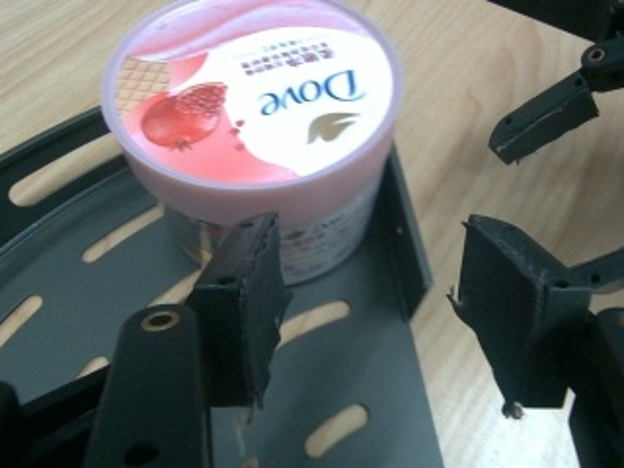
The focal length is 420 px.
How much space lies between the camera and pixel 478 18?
10.76 inches

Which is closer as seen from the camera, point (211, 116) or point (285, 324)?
point (211, 116)

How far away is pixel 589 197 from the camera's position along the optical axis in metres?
0.201

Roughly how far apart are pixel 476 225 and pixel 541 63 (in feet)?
0.701

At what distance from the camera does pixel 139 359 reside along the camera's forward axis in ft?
0.205

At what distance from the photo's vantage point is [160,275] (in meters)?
0.180

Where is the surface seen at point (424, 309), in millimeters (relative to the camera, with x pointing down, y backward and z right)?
(31, -173, 46)

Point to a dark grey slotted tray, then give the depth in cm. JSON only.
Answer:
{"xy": [350, 381], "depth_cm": 15.7}

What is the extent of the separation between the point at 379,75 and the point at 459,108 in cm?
11.3

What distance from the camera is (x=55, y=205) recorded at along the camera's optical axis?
7.49 inches

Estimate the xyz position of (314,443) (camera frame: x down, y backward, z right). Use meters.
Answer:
(0.073, -0.147, 0.001)

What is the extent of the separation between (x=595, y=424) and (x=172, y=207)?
0.388ft

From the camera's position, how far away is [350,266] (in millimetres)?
180

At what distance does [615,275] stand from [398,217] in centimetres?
7.3

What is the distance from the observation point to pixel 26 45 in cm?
25.7

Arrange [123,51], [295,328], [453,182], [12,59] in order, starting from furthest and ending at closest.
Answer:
[12,59] > [453,182] > [295,328] > [123,51]

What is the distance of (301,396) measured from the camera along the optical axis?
0.155 metres

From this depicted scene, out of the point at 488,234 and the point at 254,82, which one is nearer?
the point at 488,234

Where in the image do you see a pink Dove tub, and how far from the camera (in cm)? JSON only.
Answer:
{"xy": [252, 96], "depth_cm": 13.3}
